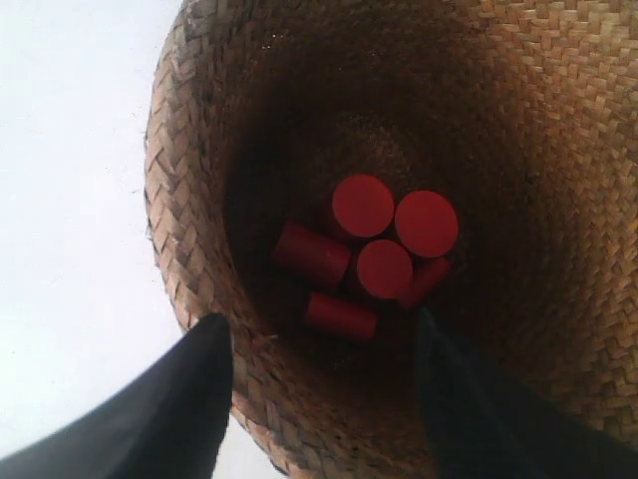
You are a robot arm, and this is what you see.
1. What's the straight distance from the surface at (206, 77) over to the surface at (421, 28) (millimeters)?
174 millimeters
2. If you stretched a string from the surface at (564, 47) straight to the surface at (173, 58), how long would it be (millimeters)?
226 millimeters
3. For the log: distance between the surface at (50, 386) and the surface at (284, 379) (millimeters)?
232 millimeters
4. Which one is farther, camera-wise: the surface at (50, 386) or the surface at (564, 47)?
The surface at (50, 386)
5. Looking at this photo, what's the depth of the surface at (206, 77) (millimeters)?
177 millimeters
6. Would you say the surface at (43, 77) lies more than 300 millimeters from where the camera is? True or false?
True
